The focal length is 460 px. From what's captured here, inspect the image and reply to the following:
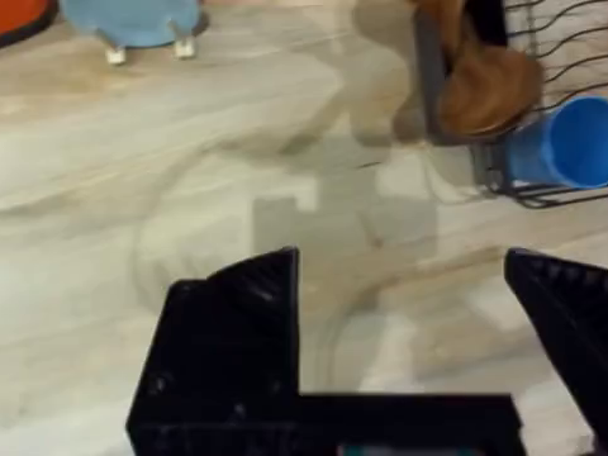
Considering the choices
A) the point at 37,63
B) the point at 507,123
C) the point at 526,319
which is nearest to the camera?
the point at 507,123

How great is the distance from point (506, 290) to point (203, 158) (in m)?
0.36

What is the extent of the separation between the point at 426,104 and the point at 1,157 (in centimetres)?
44.0

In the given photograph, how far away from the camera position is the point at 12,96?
1.539 feet

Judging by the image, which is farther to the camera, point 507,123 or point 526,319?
point 526,319

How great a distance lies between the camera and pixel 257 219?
49.0cm

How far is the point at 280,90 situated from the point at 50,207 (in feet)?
0.88

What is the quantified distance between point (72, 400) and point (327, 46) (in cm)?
46.4

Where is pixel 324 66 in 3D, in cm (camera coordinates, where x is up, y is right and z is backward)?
(17.1, 2.2, -49.0)

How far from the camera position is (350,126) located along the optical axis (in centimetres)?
49.3

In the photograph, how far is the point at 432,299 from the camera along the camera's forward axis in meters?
0.51

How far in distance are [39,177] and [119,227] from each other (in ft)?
0.31

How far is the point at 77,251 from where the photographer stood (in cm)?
47.9

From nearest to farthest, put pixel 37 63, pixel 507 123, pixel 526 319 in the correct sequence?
1. pixel 507 123
2. pixel 37 63
3. pixel 526 319

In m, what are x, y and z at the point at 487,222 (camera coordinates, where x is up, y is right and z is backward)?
(0.006, 0.200, -0.507)

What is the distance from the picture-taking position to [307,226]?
494mm

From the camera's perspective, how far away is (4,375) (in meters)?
0.48

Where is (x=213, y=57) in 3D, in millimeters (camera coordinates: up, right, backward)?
(178, -94, -482)

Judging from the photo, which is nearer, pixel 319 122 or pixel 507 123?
pixel 507 123

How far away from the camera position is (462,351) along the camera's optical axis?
20.20 inches

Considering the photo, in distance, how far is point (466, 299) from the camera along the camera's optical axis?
0.51 meters

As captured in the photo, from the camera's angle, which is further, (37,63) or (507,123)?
(37,63)

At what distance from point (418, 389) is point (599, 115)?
324 mm
